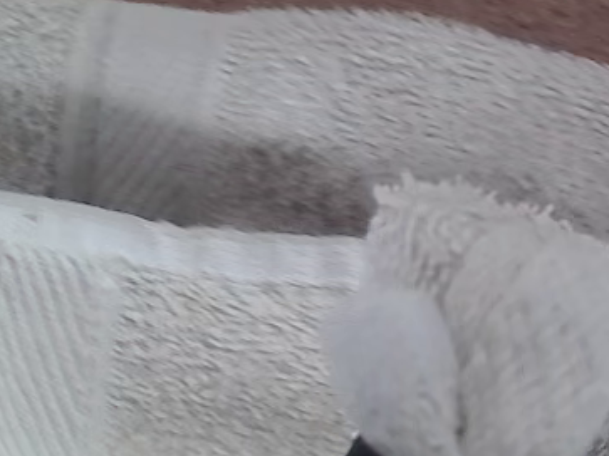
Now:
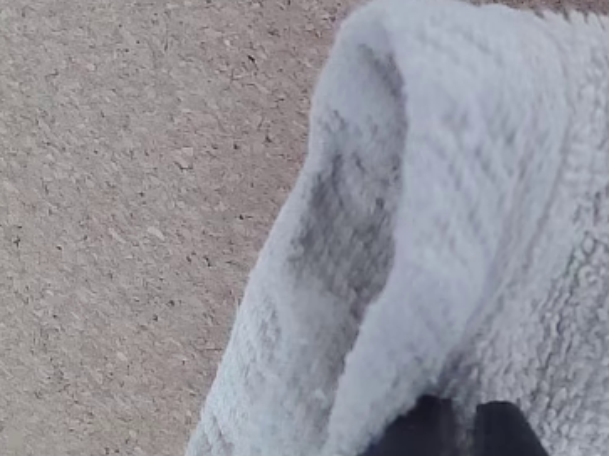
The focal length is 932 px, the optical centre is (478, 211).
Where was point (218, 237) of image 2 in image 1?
out of view
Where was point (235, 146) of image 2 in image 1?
out of view
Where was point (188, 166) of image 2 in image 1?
out of view
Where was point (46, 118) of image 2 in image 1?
out of view
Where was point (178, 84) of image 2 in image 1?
out of view
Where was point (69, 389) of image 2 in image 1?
out of view
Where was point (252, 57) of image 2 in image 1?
out of view
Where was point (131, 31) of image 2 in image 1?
out of view
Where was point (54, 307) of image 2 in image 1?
out of view
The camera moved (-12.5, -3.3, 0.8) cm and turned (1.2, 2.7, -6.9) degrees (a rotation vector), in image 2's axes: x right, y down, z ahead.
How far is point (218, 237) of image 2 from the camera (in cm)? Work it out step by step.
In image 1: out of view, so can't triangulate
Depth ~ 14.2 cm
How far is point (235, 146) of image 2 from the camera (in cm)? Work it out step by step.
In image 1: out of view, so can't triangulate
Depth ~ 14.2 cm
